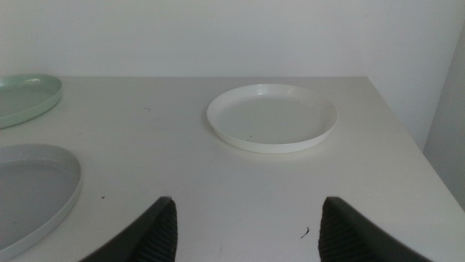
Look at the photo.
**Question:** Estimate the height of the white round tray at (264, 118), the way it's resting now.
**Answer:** Approx. 0.7 in.

